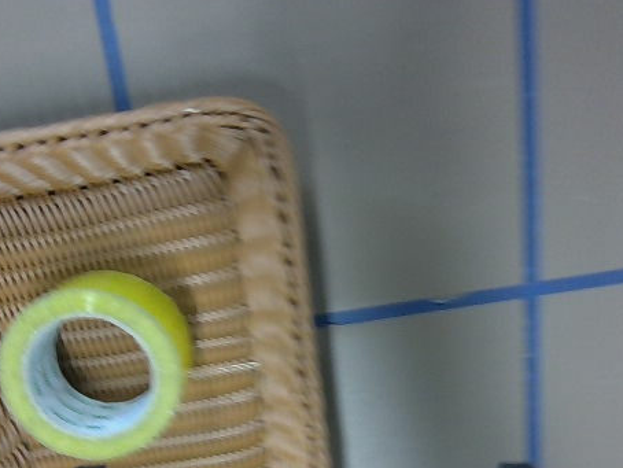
Depth to the tape, please. [cm]
40.7 cm from the camera.
I'm about to grab the tape. How wide is it? [cm]
Probably around 12.1 cm.
